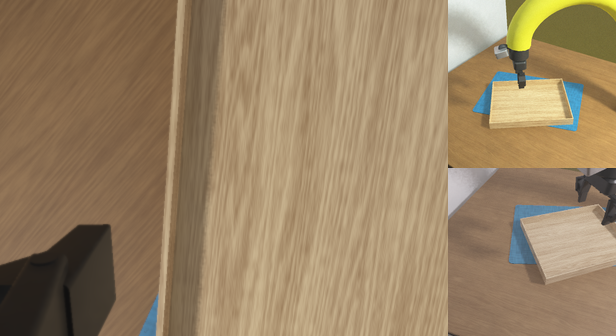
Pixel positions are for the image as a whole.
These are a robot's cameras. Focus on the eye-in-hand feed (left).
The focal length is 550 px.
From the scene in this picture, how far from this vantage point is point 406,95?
0.293m

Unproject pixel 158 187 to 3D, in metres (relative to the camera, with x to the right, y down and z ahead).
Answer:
(-0.037, 0.011, 0.320)

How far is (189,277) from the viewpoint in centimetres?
32.8

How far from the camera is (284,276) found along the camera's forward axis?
12.78 inches

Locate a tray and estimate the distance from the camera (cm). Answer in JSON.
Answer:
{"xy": [382, 116], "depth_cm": 29.6}

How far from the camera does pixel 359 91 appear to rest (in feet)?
0.962

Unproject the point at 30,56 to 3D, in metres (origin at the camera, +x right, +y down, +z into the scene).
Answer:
(-0.104, -0.060, 0.303)

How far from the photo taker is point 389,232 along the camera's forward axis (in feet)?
1.030

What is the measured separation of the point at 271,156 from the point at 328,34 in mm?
73

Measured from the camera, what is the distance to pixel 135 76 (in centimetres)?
30.3

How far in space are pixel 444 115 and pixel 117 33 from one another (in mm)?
183

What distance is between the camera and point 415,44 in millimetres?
285

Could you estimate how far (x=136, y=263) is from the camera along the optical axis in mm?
333
